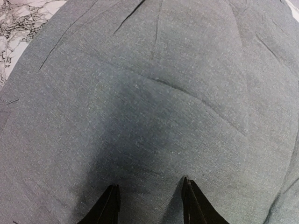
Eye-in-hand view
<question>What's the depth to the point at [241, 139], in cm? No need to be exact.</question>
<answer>11 cm</answer>
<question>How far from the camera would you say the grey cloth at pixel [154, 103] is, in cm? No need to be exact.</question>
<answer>11 cm</answer>
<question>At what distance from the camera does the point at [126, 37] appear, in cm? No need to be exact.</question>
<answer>12 cm</answer>
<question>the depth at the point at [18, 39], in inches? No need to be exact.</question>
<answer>5 in</answer>
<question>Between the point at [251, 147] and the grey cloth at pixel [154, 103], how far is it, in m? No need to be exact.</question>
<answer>0.09 m</answer>
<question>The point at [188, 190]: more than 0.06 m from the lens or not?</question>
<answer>yes</answer>
